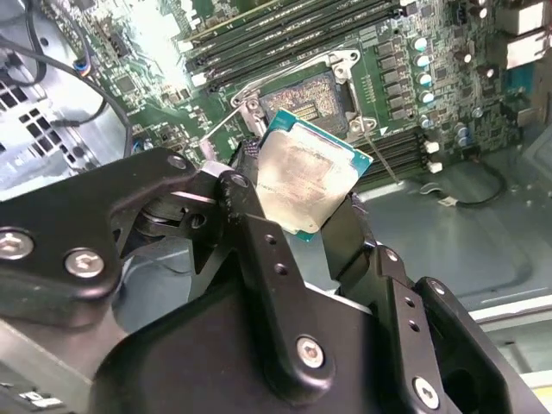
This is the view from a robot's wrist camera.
(1) Does the point at <260, 213> or the point at <236, 335> sit farther from the camera?
Solution: point at <260, 213>
(2) Camera-to-point at <550, 159> range? Measure in centimetres. Roughly is fine. Leave out the unit.
Solution: 22
(3) Does the point at <216, 297> fall at a range of less than 10 cm from the camera?
Solution: Yep
(4) In this image, which is closer: the point at <266, 279> or the point at <151, 304>?
Solution: point at <266, 279>
(5) Roughly how far is the point at <216, 297> from the point at <236, 335> in the actual scene? Measure in centimetres. Roughly is fine. Leave out the unit.
Solution: 1
(6) What depth does the camera see the point at <84, 263> at? Measure in centimetres. Roughly is fine. Leave out the unit.
Solution: 6
(7) If I drew a straight line from the point at <266, 279> to the point at <84, 263>, how long would it be? Measure in centimetres. Roughly is fine. Leave out the unit.
Solution: 4
